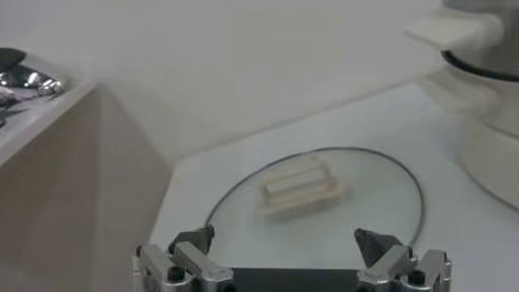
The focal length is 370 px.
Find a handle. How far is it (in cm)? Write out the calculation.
Pixel: (454, 30)
Opposite edges: (406, 29), (502, 29)
Apparent size = 502 - 406 = 96 px
Physical size: about 8.0 cm
Distance = focal length * physical size / apparent size = 370 * 8.0 / 96 = 30.8 cm
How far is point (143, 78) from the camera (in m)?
0.660
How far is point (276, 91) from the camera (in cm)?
68.4
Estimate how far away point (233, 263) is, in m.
0.426
